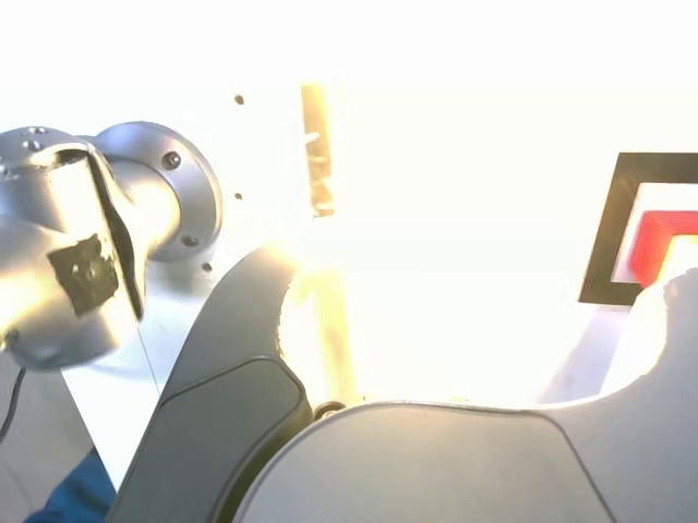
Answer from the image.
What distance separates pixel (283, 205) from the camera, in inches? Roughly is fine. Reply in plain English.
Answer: In camera coordinates, pixel (283, 205) has a depth of 12 inches.
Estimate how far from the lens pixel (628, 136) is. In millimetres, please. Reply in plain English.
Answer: The depth of pixel (628, 136) is 244 millimetres.
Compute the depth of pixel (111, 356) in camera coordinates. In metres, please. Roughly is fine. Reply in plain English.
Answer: From the lens, pixel (111, 356) is about 0.41 metres away.
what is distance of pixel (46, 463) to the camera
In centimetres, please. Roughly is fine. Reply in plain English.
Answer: From where the picture was taken, pixel (46, 463) is about 177 centimetres away.
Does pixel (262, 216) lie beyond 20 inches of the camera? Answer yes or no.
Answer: No
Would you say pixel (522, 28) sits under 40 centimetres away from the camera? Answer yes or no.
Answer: Yes
